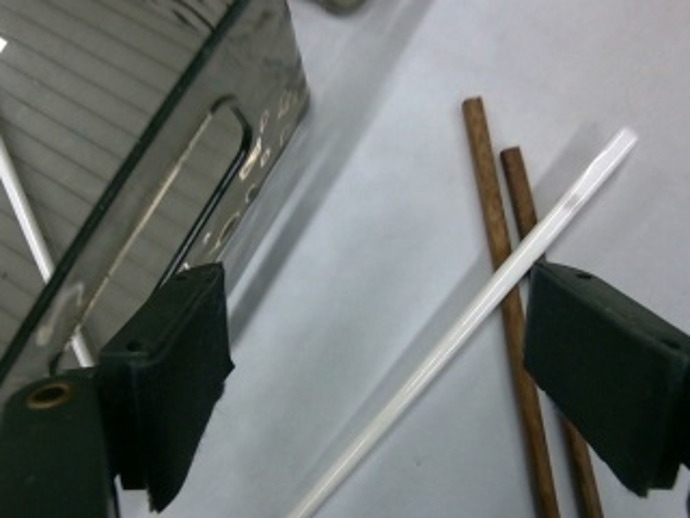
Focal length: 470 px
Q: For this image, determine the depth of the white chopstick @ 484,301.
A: 167 millimetres
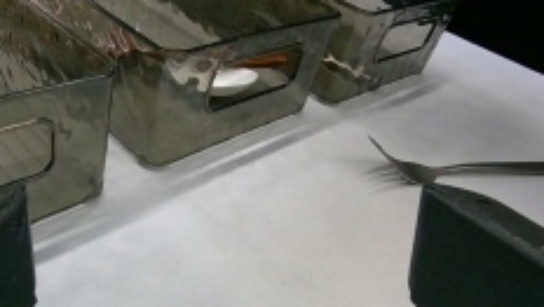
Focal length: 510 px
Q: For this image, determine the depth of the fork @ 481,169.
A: 393 millimetres
